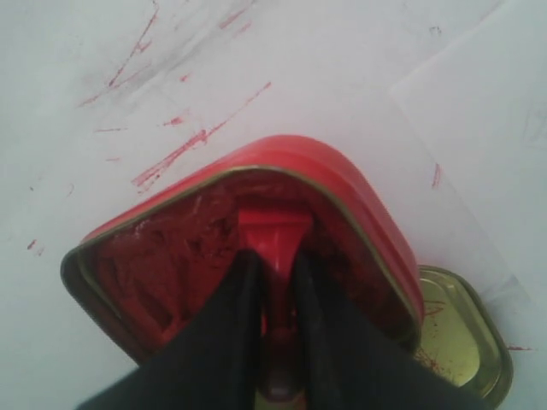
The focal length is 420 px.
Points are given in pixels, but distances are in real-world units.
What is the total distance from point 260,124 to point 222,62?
31 millimetres

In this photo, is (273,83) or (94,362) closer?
(273,83)

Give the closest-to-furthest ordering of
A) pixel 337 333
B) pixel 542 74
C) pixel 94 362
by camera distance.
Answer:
pixel 337 333, pixel 542 74, pixel 94 362

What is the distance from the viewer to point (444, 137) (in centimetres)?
18.7

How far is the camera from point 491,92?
18.3cm

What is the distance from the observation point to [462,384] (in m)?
0.20

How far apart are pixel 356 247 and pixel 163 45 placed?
0.12 m

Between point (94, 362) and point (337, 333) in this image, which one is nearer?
point (337, 333)

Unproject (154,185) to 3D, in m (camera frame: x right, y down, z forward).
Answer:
(-0.054, -0.001, 0.193)

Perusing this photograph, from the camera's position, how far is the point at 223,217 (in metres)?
0.14

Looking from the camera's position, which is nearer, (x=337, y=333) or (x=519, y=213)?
(x=337, y=333)

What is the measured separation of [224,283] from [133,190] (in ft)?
0.36

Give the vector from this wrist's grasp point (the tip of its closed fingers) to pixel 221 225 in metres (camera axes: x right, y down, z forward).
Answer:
(-0.019, -0.021, 0.024)

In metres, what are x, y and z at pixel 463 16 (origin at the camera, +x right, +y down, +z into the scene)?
(0.080, -0.071, 0.177)

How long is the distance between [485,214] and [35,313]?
21.9 cm

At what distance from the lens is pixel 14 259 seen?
20.4 cm

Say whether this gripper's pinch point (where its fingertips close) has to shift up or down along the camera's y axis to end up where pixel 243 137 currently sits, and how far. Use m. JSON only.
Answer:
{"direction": "up", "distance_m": 0.056}

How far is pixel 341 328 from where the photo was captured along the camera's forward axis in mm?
79

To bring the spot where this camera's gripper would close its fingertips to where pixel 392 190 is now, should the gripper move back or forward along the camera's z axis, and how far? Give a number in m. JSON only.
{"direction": "forward", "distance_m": 0.072}

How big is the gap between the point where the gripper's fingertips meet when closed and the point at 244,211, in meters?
0.03

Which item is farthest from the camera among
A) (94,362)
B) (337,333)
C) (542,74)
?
(94,362)

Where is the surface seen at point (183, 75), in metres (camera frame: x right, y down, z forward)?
(-0.039, -0.049, 0.185)

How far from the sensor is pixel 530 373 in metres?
0.20

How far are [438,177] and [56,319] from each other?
0.639ft

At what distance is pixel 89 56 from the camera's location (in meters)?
0.19

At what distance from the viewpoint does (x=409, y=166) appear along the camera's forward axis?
0.622 feet

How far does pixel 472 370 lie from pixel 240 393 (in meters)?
0.17
